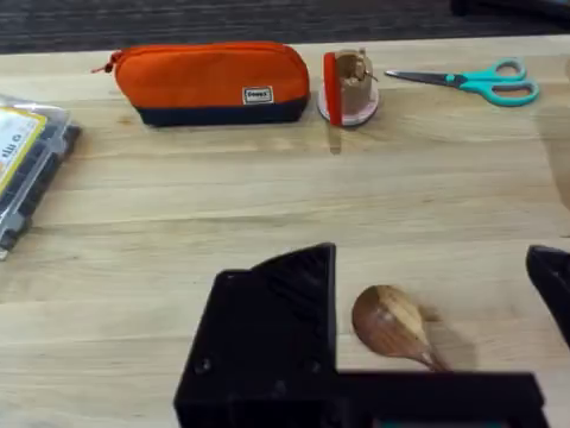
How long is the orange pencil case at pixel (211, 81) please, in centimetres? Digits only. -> 23.2
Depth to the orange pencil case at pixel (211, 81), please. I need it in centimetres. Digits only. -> 51.7
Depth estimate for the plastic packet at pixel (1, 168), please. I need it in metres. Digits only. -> 0.502
